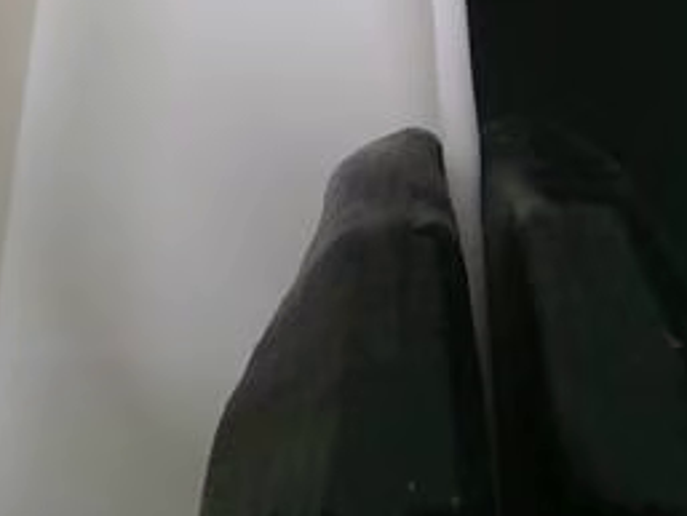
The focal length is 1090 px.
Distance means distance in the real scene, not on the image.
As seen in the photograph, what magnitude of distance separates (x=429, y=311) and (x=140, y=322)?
0.209 feet

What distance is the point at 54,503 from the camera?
0.393ft

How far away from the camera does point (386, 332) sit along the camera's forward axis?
0.216 feet

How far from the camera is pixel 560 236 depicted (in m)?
0.071

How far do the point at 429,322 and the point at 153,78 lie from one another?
3.23 inches

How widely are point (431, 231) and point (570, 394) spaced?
0.64 inches

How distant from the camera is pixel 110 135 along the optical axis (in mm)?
137

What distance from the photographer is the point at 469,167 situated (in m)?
0.090

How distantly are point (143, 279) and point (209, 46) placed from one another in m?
0.032

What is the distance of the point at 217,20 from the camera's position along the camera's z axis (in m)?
0.138

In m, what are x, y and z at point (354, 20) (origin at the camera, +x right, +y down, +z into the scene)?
(0.001, -0.029, 0.131)

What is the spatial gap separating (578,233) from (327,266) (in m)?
0.017

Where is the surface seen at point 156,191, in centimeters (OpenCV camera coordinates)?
(-2.3, -0.8, 13.3)

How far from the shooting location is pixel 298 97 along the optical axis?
0.433 feet

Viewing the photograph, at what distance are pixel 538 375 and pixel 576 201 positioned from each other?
1.4 centimetres

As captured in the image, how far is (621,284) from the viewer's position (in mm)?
67

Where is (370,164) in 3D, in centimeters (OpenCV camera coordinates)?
(0.2, -0.8, 8.7)

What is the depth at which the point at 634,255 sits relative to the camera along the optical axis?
70 mm
